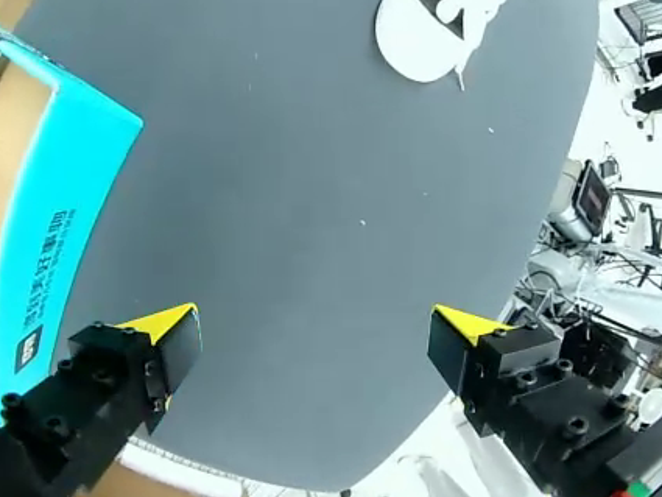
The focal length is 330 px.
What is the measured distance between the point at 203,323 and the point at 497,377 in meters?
0.292

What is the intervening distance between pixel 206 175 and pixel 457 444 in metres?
1.708

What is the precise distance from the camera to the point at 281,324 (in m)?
0.322

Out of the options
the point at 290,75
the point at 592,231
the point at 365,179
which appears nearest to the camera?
the point at 290,75

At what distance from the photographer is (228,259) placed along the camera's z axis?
296mm

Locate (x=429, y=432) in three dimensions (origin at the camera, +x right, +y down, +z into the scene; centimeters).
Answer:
(51.3, 98.5, 148.8)

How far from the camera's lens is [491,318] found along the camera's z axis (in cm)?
38.1

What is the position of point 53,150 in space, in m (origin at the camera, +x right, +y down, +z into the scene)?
(-0.161, -0.049, 0.135)

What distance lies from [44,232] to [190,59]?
19.7 cm

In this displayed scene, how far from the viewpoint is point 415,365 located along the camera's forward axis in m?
0.370

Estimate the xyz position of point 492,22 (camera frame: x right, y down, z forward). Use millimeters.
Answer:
(201, -259, 290)

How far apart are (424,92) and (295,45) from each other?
0.136m

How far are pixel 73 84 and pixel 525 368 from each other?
236mm

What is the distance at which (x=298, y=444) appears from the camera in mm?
369

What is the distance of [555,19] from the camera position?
30.7 cm

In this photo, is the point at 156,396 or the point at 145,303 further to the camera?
the point at 145,303

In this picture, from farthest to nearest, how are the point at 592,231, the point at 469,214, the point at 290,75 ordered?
the point at 592,231
the point at 469,214
the point at 290,75

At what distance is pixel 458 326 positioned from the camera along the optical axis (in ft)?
0.308

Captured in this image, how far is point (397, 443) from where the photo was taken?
1.327 ft

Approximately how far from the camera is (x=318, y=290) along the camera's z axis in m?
0.321

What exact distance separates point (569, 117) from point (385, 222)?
1.043ft

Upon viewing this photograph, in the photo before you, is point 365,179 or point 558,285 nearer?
point 365,179

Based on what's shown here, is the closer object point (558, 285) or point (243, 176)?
point (243, 176)
